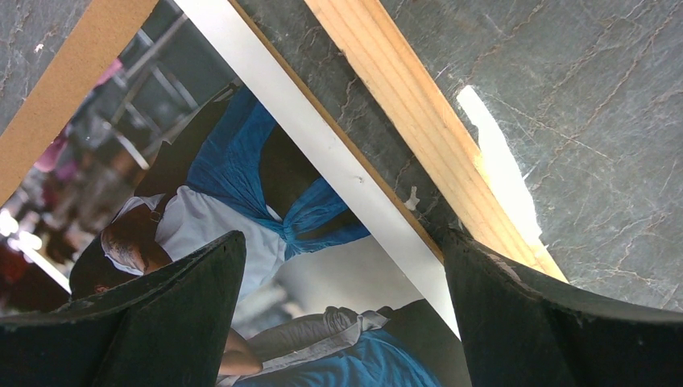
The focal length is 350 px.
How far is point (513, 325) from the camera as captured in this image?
8.6cm

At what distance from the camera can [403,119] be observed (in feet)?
0.398

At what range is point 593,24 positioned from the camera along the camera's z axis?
11.5 cm

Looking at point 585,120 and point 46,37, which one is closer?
point 585,120

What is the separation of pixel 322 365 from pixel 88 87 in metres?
0.170

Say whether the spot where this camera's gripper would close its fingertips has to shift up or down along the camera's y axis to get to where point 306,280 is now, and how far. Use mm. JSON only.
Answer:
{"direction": "down", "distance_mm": 22}

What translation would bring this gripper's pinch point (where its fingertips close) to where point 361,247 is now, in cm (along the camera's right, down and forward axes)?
(0.8, 0.4, 0.3)

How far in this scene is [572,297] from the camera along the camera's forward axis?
0.252ft

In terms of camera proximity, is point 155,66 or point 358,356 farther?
point 358,356

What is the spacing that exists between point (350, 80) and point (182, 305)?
3.74 inches

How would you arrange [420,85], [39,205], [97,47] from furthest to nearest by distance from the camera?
[39,205]
[97,47]
[420,85]

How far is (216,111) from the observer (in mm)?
142

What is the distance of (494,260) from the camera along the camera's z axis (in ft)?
0.342

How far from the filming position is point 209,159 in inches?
5.90

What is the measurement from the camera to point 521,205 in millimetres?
137

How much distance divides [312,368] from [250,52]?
15.3 cm

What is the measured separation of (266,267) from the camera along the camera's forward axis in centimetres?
16.4

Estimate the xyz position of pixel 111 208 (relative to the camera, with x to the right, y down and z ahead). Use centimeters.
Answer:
(-11.4, 0.7, 16.7)

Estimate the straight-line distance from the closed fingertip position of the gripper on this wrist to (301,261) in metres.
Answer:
0.025

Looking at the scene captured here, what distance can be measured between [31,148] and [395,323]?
0.626 feet

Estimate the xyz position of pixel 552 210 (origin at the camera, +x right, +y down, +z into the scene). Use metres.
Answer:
(0.081, 0.007, 0.137)

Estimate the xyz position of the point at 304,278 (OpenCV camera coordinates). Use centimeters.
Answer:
(-2.0, 3.9, 16.2)

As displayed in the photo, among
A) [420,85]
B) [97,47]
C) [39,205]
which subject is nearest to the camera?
[420,85]

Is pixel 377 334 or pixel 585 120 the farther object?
pixel 377 334

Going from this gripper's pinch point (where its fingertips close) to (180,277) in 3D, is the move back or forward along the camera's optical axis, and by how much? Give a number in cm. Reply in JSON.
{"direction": "back", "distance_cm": 5.7}

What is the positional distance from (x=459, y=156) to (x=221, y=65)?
98 mm
